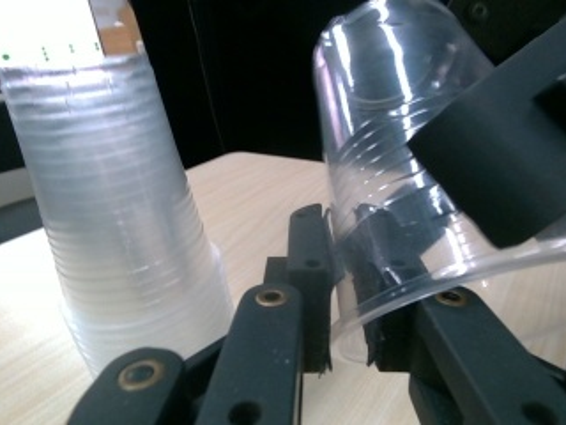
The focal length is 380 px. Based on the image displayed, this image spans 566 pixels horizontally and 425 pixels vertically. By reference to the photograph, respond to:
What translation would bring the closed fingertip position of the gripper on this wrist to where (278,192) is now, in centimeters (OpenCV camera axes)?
(-2.1, -3.3, 38.9)

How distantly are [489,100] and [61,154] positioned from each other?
0.127 metres

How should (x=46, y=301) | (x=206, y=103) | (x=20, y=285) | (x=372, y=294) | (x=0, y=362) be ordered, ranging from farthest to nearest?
(x=206, y=103) → (x=20, y=285) → (x=46, y=301) → (x=0, y=362) → (x=372, y=294)

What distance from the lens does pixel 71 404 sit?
0.232m

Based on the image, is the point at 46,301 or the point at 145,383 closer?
the point at 145,383

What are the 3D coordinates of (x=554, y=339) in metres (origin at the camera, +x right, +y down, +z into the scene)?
(0.165, 0.077, 0.223)

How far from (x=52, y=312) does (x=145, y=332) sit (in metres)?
0.217

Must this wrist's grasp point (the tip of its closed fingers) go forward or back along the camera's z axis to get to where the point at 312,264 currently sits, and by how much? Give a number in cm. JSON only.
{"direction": "back", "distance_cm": 2.9}

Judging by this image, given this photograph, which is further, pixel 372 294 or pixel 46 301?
pixel 46 301

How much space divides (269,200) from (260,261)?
13.7cm

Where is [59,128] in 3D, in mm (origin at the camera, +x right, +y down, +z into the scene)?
(-72, -27, 125)

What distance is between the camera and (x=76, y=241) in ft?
0.456

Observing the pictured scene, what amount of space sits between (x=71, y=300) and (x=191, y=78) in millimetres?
1330

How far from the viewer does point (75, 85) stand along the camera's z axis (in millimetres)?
123

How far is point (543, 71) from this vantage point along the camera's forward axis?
0.201 feet

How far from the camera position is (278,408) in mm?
48

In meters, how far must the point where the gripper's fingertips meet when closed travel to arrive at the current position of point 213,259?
0.080

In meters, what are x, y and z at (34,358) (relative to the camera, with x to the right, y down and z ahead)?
(-0.172, 0.101, 0.273)

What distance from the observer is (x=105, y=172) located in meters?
0.134

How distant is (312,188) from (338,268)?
16.34 inches

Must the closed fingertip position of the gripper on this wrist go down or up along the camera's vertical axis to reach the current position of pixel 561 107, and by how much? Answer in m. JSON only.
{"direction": "up", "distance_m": 0.023}

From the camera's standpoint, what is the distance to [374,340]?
79 mm

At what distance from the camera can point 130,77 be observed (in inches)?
5.27

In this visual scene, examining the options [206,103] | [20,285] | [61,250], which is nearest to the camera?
[61,250]

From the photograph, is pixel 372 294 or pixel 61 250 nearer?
pixel 372 294

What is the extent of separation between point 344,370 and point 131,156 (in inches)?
6.68

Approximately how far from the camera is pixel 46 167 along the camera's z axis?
0.428 ft
